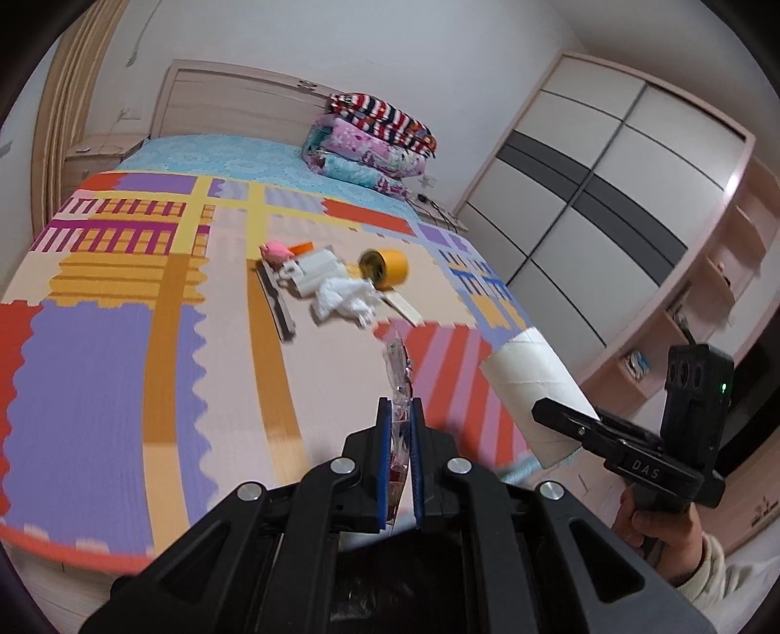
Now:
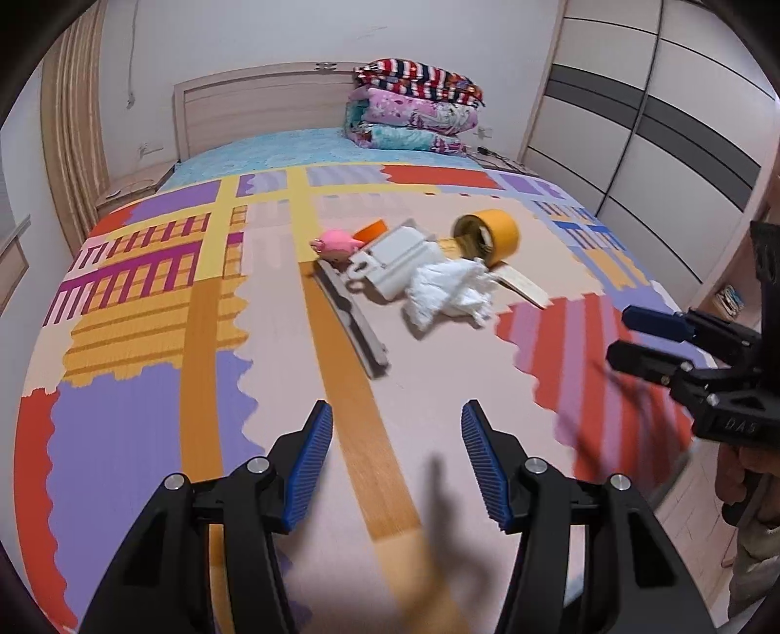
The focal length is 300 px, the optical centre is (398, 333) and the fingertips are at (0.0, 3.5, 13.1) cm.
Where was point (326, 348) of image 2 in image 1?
[256, 317]
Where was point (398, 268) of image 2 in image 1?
[313, 277]
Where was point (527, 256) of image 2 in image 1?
[414, 288]
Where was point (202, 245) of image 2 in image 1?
[178, 227]
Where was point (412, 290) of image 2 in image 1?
[320, 292]
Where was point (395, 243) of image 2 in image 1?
[315, 259]
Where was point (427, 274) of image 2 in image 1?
[332, 283]
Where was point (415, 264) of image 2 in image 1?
[325, 276]
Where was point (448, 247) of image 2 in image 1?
[353, 270]
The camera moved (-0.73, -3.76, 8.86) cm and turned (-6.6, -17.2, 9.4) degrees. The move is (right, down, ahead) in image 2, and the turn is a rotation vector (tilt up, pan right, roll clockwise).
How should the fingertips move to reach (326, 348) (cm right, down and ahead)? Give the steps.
In image 1: (256, 317)
Lens distortion: small
Corrected for the turn = (256, 317) rotated by (6.6, 17.2, -9.4) degrees = (351, 299)
Parallax in y = 299 - 348 = -49 px
Pixels from centre = 299 - 333 = -34 px
Depth = (focal length * move down - pixels from centre * move ahead) / parallax = (300 * (-3.76) - (-34) * 8.86) / (-49) = (-1128 - (-301.24)) / (-49) = -826.76 / (-49) = 16.9 cm
Right of the camera = (x - centre x) * depth / focal length = (326 - 398) * 16.9 / 300 = -4.1 cm
Down from the camera = (y - centre y) * depth / focal length = (348 - 333) * 16.9 / 300 = 0.8 cm
Offset = (right, down, depth) - fingertips = (-4.1, 0.8, 16.9) - (0.0, 3.5, 13.1) = (-4.1, -2.7, 3.8) cm
Would closing now pinch that exact spot? no
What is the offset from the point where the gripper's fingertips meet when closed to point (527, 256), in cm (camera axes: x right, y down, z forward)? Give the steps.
In image 1: (414, 288)
Lens distortion: too large to triangulate
Depth by eye ~ 28.4 cm
Right of the camera ~ 13.4 cm
Down from the camera ~ -8.1 cm
Offset = (right, down, depth) - fingertips = (13.4, -8.1, 28.4) - (0.0, 3.5, 13.1) = (13.4, -11.6, 15.3) cm
Would closing now pinch that exact spot? no
